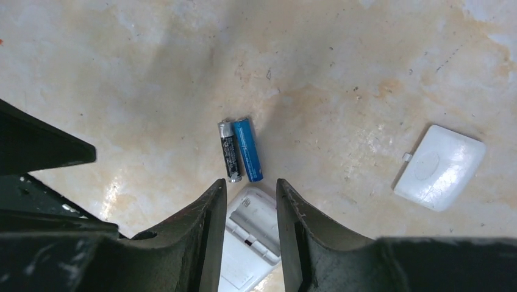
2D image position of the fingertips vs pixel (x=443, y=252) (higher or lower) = higher
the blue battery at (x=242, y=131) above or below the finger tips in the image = above
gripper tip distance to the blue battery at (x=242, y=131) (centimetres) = 3.9
